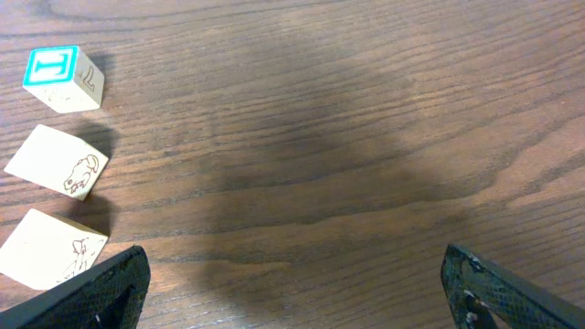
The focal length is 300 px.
The violin-marked cube at column 64, row 77 lies to the gripper's left.
Depth-wise, along the approach, the violin-marked cube at column 64, row 77 lies in front of the fingers by 11.1 cm.
In the wrist camera image, the vertical offset of the violin-marked cube at column 64, row 77 from the gripper's pointing line is 4.5 cm up.
